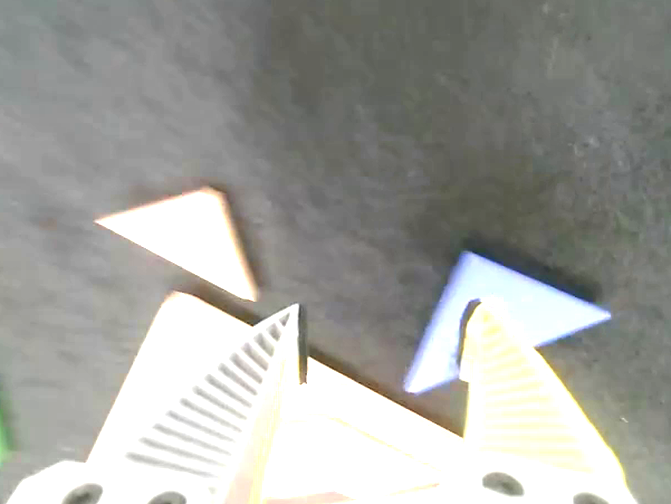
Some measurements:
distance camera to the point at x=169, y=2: 12 centimeters
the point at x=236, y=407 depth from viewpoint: 9 centimeters
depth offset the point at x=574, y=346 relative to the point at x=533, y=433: 7 centimeters
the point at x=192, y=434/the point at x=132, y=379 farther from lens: The point at x=132, y=379
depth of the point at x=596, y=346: 16 centimeters
